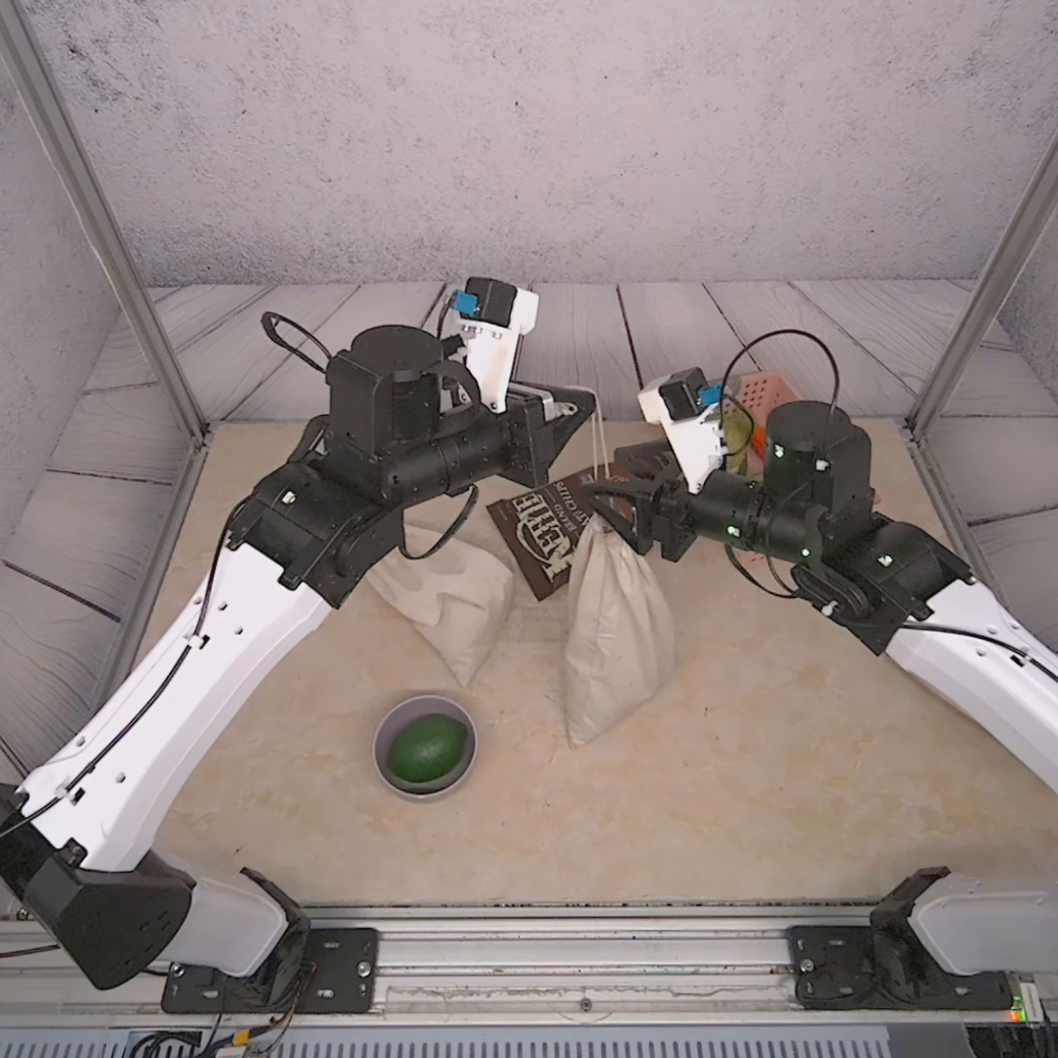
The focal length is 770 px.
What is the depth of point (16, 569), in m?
0.831
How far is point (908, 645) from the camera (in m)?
0.500
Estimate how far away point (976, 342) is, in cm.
111.9
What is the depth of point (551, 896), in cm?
79.9
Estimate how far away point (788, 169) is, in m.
0.957
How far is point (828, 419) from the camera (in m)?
0.535
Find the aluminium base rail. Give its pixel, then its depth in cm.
(610, 963), 75.8 cm
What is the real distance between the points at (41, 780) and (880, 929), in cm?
67.7
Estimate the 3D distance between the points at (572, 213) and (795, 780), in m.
0.742
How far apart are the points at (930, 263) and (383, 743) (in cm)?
95.0
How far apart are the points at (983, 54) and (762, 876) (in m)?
0.931
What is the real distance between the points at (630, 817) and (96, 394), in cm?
84.2
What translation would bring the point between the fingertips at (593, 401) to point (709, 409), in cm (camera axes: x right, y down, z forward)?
8.5, 1.0, -3.4
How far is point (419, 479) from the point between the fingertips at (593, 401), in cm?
17.7
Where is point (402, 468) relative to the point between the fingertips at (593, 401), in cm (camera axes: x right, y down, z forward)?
-13.8, 5.6, -11.4
